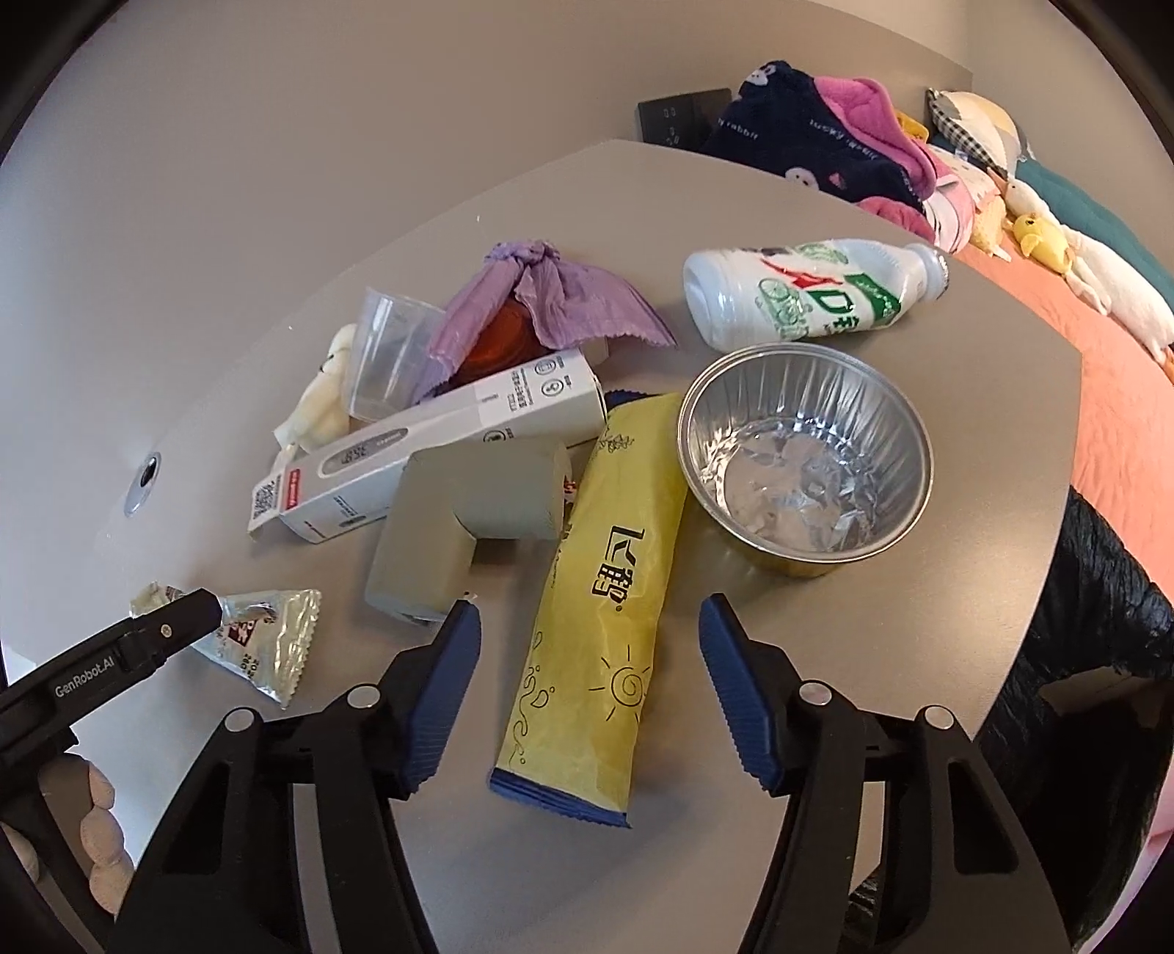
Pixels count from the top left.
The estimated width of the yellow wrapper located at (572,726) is 3.5 cm.
